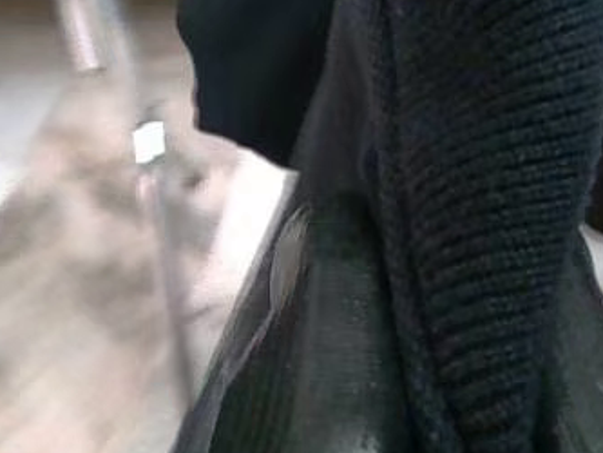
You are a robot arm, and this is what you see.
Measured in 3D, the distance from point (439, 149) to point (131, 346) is 34.7 inches.
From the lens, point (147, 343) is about 35.7 inches away.
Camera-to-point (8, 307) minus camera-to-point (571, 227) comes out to 34.7 inches.
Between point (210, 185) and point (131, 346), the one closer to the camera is point (131, 346).
